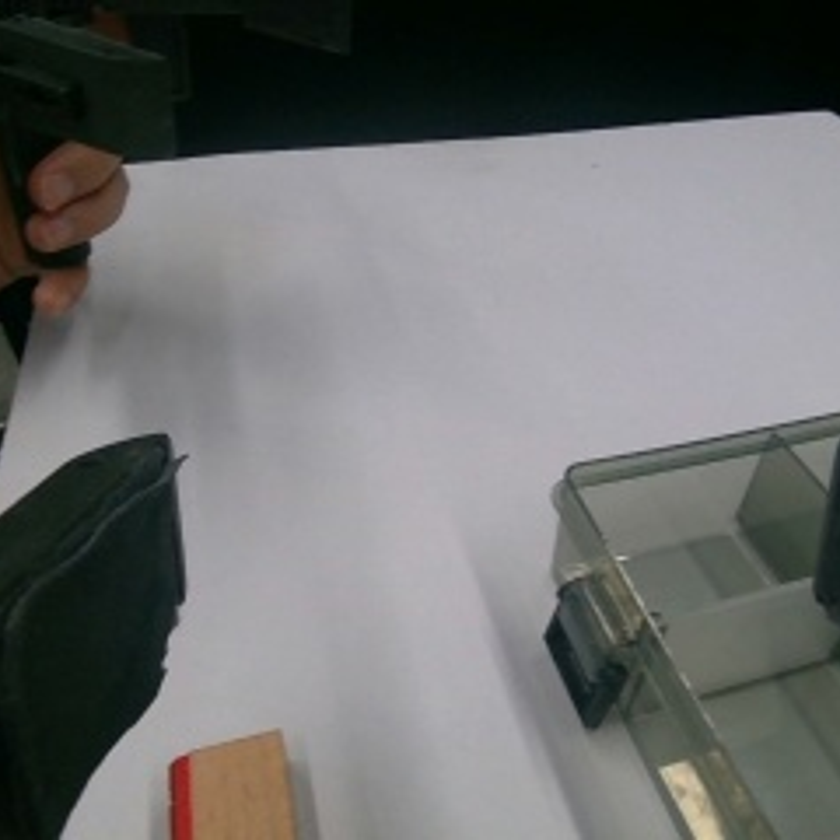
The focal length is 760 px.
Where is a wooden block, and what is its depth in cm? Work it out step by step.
Location: (229, 778)
Edges: (173, 785), (288, 785)
Apparent size = 288 − 173 = 115 px
True size ≈ 2.5 cm
Distance = focal length × true size / apparent size = 760 × 2.5 / 115 = 16.5 cm
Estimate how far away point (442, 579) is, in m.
0.222
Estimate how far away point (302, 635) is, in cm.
20.6
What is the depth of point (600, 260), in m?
0.365
